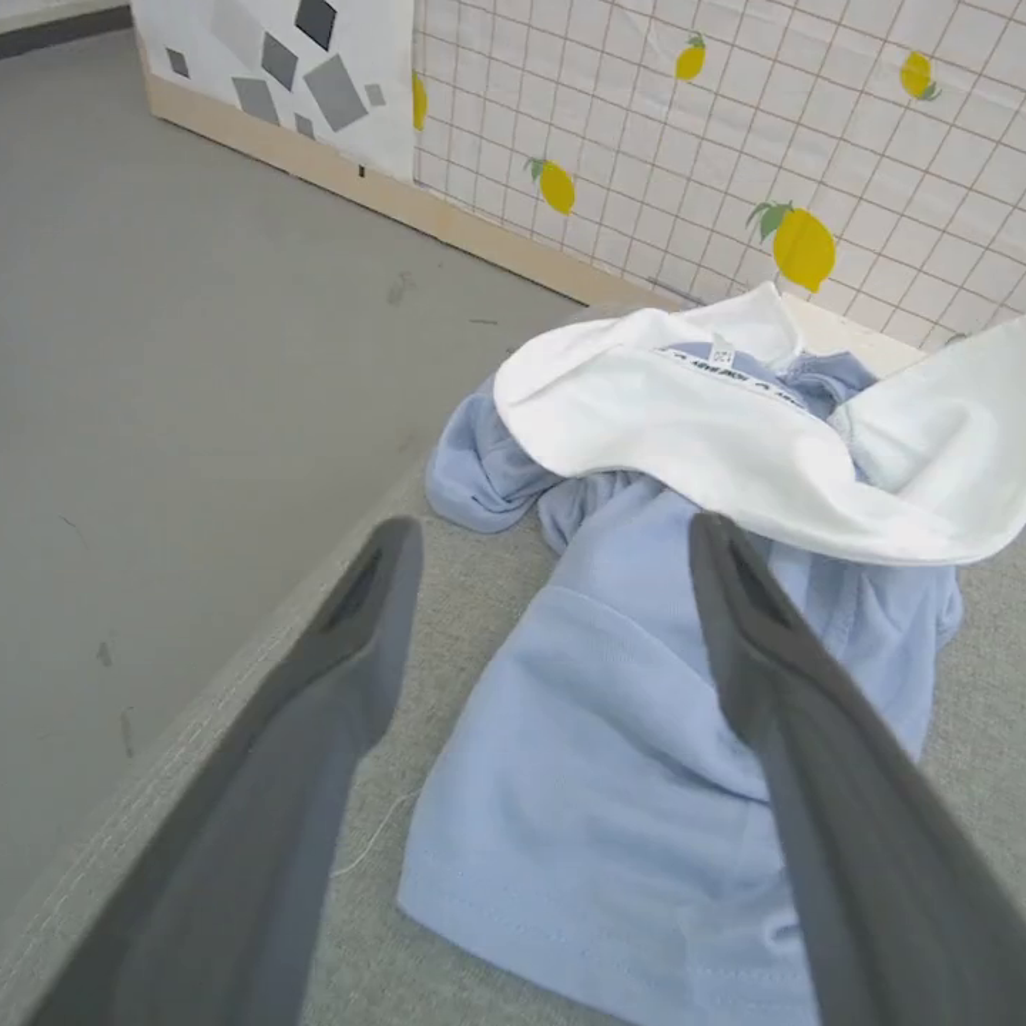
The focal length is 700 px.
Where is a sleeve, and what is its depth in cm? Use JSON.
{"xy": [483, 479], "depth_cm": 31.7}
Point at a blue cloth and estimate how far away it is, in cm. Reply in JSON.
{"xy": [592, 850], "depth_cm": 20.4}
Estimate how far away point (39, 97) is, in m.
1.297
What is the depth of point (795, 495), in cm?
22.1
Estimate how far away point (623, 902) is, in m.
0.203
